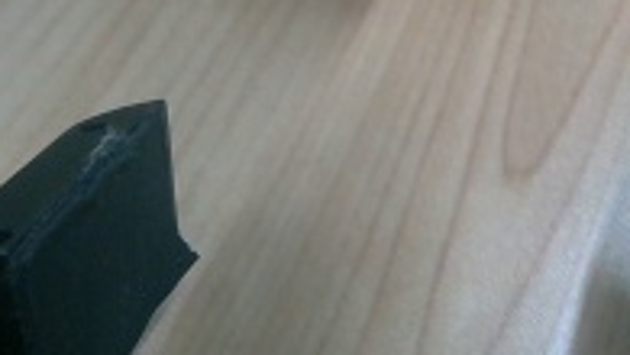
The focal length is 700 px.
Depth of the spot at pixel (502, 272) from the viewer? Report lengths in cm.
Its depth is about 11 centimeters.

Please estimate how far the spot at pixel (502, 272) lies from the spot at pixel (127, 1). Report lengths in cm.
They're about 9 centimeters apart.

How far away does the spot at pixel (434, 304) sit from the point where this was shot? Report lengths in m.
0.11 meters.

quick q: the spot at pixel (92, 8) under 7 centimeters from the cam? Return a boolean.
false

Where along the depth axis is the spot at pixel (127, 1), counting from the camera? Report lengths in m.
Looks like 0.14 meters.

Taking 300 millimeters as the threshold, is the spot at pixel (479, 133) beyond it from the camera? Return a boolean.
false

